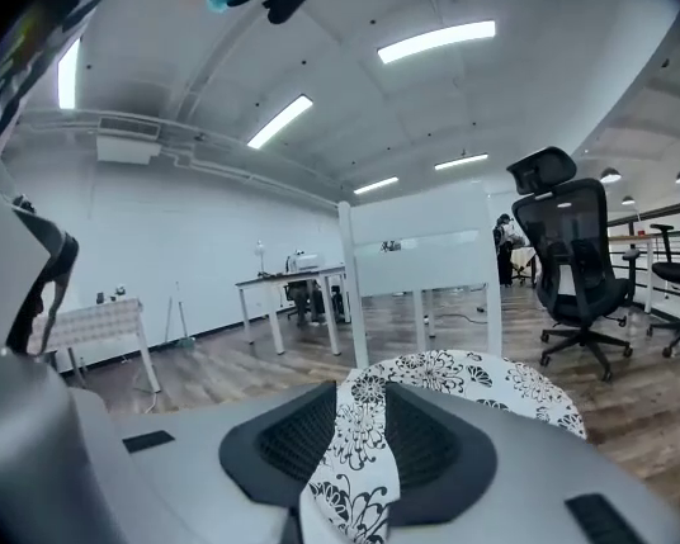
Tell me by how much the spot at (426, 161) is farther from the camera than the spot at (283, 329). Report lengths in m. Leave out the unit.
1.89
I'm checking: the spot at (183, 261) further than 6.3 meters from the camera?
No
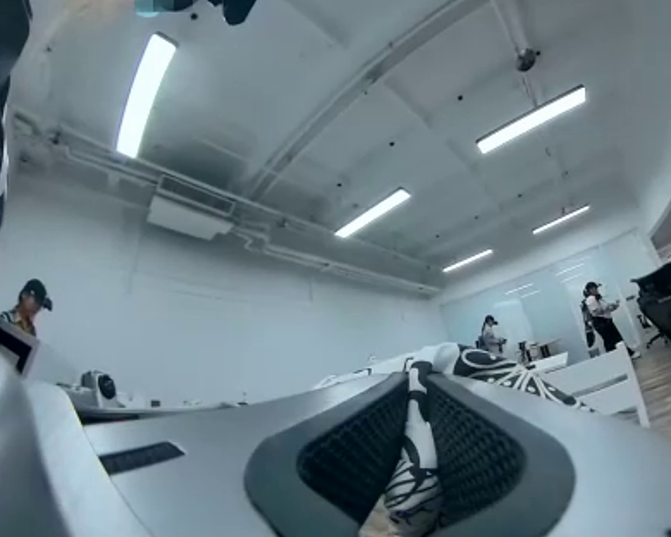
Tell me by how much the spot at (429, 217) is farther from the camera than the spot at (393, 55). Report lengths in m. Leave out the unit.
3.13
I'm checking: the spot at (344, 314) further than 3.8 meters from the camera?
Yes
